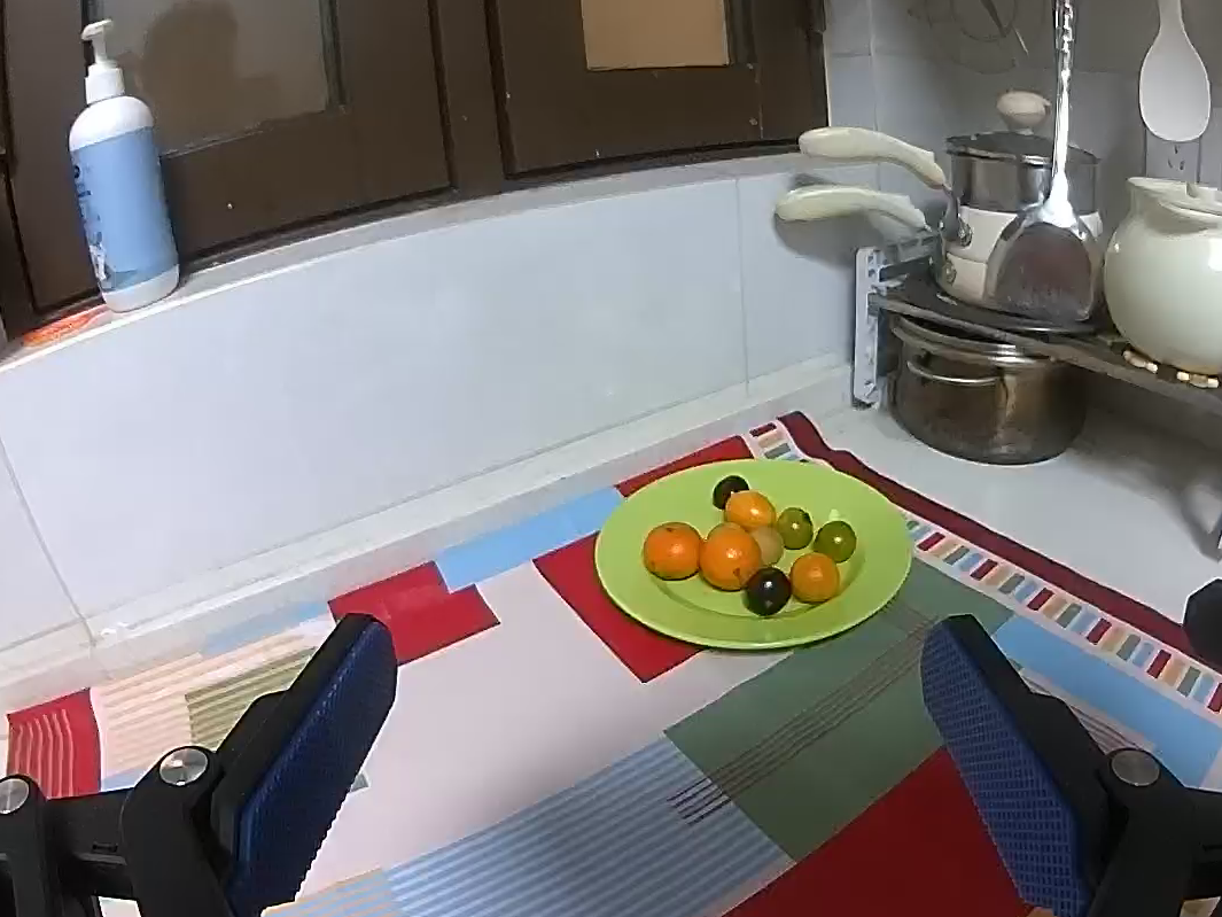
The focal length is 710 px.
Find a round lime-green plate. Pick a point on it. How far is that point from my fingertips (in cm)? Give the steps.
Where the fingertips would meet: at (657, 611), depth ≈ 13.1 cm
Round lime-green plate: at (689, 609), depth ≈ 43.2 cm
Ahead = object depth − fingertip depth = 43.2 − 13.1 = 30.1 cm
Right of the fingertips ≈ 1.9 cm
Down from the fingertips ≈ 7.9 cm
Total distance = √(ahead² + right² + down²) = √(30.1² + 1.9² + 7.9²) = 31.2 cm
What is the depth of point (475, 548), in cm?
50.4
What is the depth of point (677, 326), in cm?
57.6
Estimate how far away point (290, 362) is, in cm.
41.0
